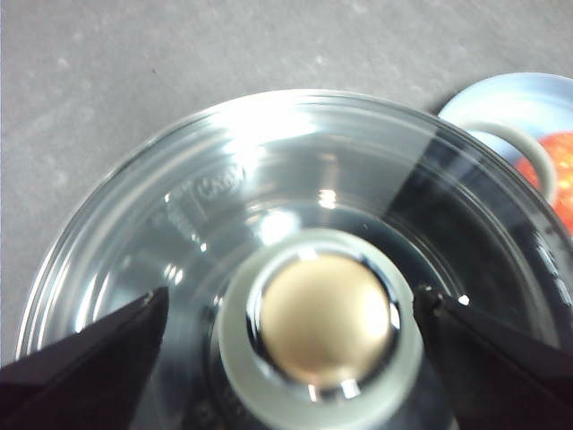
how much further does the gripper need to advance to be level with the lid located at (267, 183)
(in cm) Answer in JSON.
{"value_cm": 11.0}
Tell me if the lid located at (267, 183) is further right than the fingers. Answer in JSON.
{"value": false}
